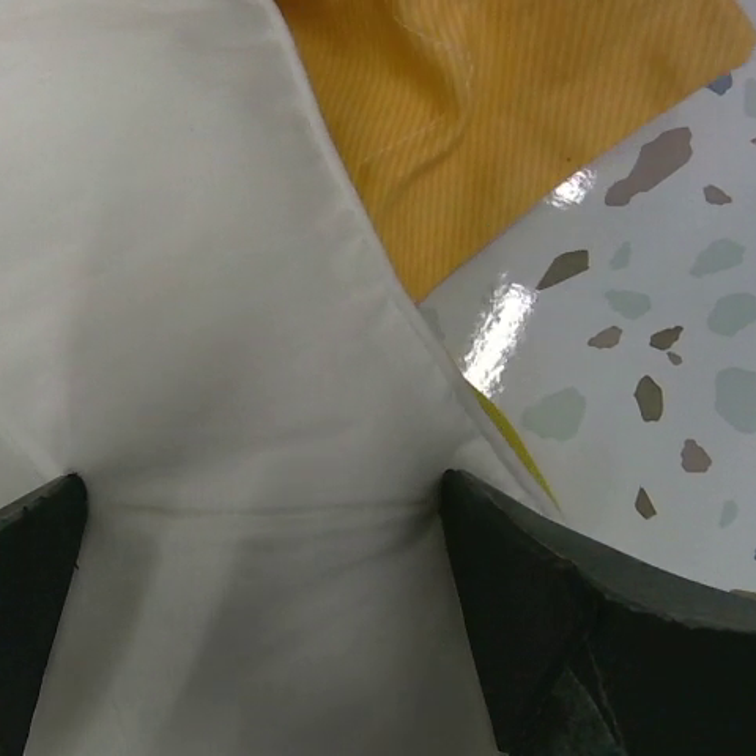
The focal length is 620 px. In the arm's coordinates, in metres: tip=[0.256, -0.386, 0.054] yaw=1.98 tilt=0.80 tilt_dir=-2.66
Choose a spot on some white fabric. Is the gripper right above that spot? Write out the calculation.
White fabric: pixel (84, 248)
Where the gripper would land: (264, 484)
Offset right in the image ≈ -0.045 m
Offset up in the image ≈ 0.058 m
Image right, in the arm's axes = (cos(yaw), sin(yaw)) = (cos(1.98), sin(1.98)) = (-0.398, 0.917)
Image up, in the arm's axes = (-sin(yaw), cos(yaw)) = (-0.917, -0.398)
Move = offset right × image right + offset up × image up = -0.045 × (-0.398, 0.917) + 0.058 × (-0.917, -0.398) = (-0.035, -0.064) m
New position = tip + move = (0.256, -0.386) + (-0.035, -0.064) = (0.221, -0.450) m
Length of the move = √((-0.035)² + (-0.064)²) = 0.073 m
Lined up (within 0.02 m)? 0.073 ≥ 0.02, so no
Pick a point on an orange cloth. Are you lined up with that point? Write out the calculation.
Orange cloth: pixel (465, 106)
Where the gripper would land: (264, 484)
Offset right in the image ≈ 0.053 m
Offset up in the image ≈ 0.103 m
Image right, in the arm's axes = (cos(yaw), sin(yaw)) = (cos(1.98), sin(1.98)) = (-0.398, 0.917)
Image up, in the arm's axes = (-sin(yaw), cos(yaw)) = (-0.917, -0.398)
Move = offset right × image right + offset up × image up = 0.053 × (-0.398, 0.917) + 0.103 × (-0.917, -0.398) = (-0.116, 0.008) m
New position = tip + move = (0.256, -0.386) + (-0.116, 0.008) = (0.140, -0.378) m
Length of the move = √((-0.116)² + 0.008²) = 0.116 m
Lined up (within 0.02 m)? 0.116 ≥ 0.02, so no
